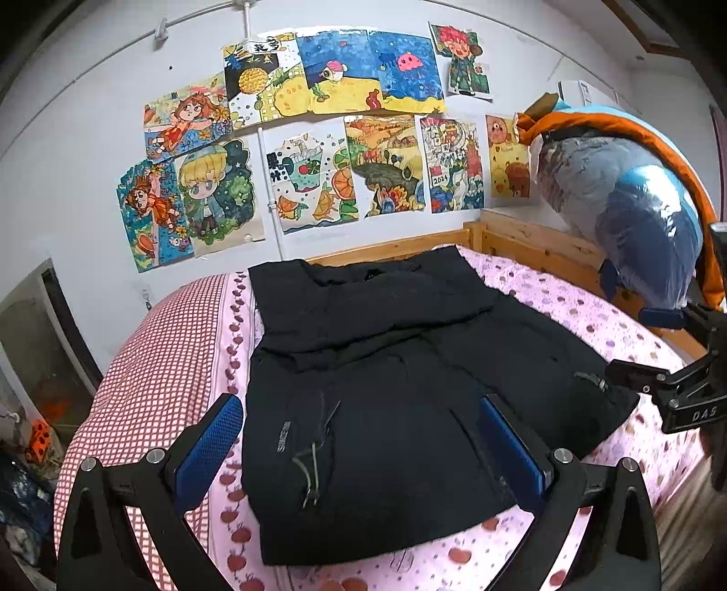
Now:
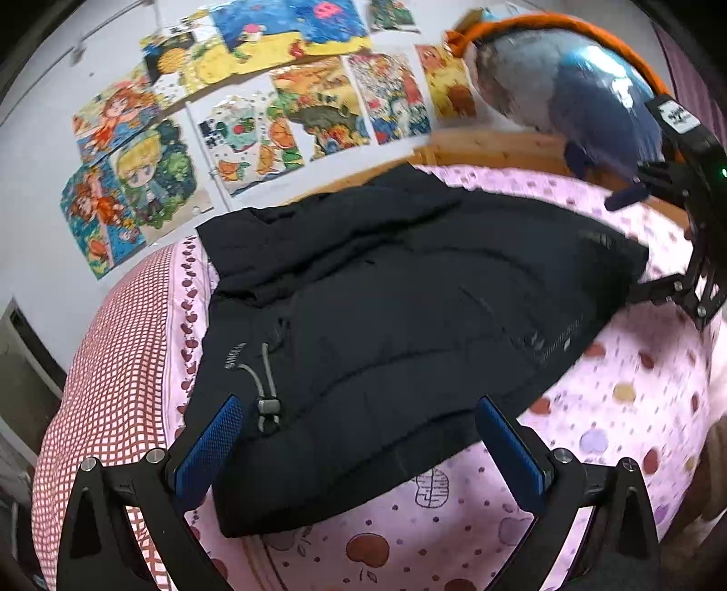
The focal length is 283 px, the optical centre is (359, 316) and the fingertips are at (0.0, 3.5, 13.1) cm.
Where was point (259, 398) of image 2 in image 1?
[308, 487]
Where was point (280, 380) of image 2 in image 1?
[322, 477]
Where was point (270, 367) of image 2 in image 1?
[316, 466]
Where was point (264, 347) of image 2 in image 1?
[313, 446]
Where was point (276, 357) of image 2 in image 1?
[321, 457]
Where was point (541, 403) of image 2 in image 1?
[492, 521]
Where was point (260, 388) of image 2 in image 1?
[308, 481]
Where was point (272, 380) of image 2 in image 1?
[317, 476]
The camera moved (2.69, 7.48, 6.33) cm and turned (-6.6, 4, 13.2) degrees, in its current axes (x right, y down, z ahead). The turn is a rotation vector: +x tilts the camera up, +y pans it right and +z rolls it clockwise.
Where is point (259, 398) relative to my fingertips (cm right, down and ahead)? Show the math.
In image 1: (308, 487)
Lens distortion: too large to triangulate
Estimated depth ≈ 13.6 cm
Right of the camera ≈ -5.2 cm
Down from the camera ≈ 4.3 cm
From the fingertips = (right, down, depth) - fingertips = (-5.2, 4.3, 13.6) - (0.0, 3.5, 13.1) = (-5.2, 0.8, 0.5) cm
Would closing now pinch that exact spot? no
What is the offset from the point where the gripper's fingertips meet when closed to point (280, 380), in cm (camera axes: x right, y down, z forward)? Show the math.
In image 1: (322, 477)
Lens distortion: too large to triangulate
Estimated depth ≈ 14.4 cm
Right of the camera ≈ -4.2 cm
Down from the camera ≈ 3.4 cm
From the fingertips = (right, down, depth) - fingertips = (-4.2, 3.4, 14.4) - (0.0, 3.5, 13.1) = (-4.2, -0.1, 1.3) cm
Would closing now pinch that exact spot? maybe
